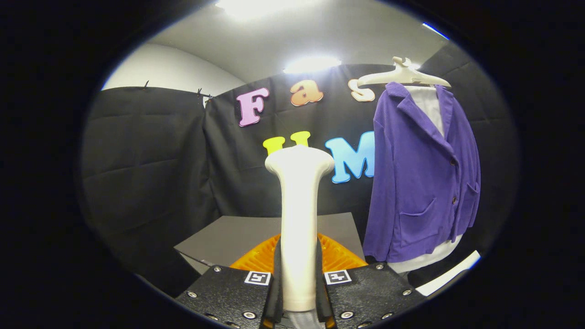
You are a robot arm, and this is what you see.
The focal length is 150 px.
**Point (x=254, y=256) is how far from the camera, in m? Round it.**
Around 0.09 meters

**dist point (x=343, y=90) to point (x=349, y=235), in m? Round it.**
Around 0.98 meters

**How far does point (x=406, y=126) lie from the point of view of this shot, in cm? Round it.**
Around 29 centimeters

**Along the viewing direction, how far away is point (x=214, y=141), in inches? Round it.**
Around 38 inches

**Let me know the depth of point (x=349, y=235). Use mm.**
Around 325 millimeters

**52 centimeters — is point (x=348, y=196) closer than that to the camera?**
No

